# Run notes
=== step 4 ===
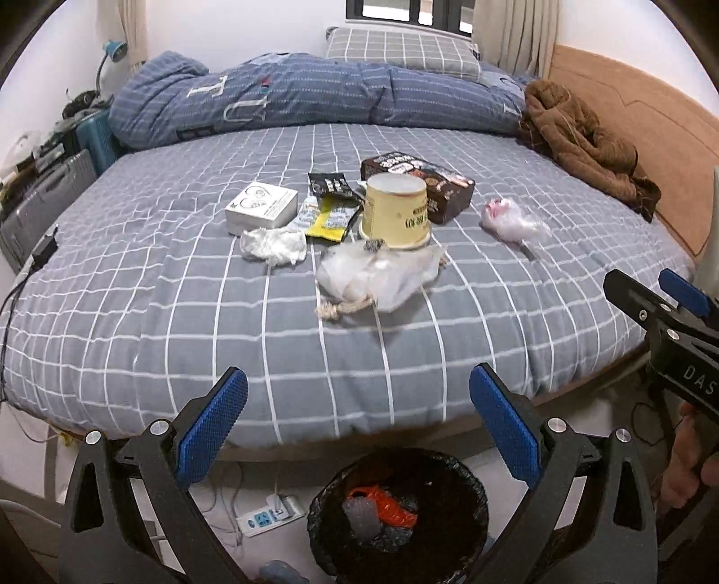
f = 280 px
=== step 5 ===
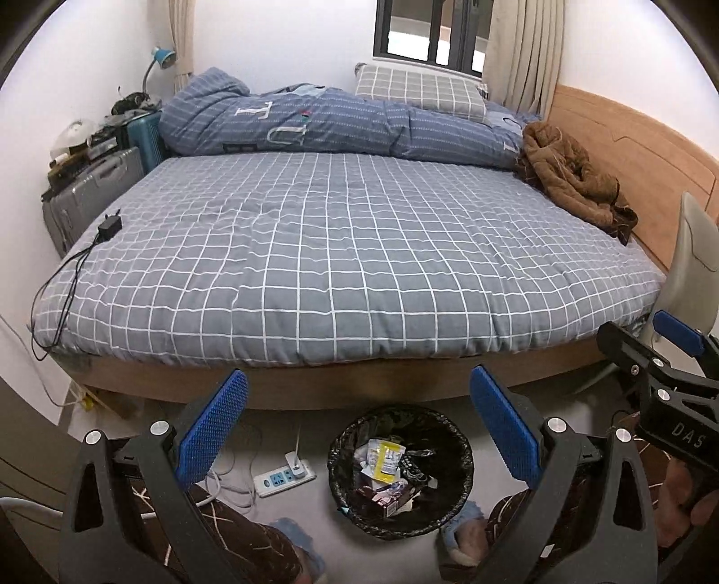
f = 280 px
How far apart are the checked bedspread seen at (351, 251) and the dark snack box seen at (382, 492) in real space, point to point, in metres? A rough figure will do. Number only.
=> 0.52
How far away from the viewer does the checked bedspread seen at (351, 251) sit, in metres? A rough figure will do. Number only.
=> 0.47
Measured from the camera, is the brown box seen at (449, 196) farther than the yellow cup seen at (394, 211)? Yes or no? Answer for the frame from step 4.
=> Yes.
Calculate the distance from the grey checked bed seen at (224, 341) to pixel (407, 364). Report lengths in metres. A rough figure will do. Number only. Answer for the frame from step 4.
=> 0.16
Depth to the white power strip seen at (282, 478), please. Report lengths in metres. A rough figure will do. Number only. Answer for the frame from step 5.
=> 0.59
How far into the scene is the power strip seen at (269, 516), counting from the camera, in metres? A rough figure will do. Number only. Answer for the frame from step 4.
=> 0.46
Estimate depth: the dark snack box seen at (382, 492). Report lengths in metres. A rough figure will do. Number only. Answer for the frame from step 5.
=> 0.50
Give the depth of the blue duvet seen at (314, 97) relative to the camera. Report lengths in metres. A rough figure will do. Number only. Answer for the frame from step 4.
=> 0.68
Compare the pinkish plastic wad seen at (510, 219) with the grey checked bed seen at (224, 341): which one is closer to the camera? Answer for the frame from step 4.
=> grey checked bed
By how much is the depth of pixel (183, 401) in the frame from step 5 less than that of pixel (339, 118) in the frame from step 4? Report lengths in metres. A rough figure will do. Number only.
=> 0.26
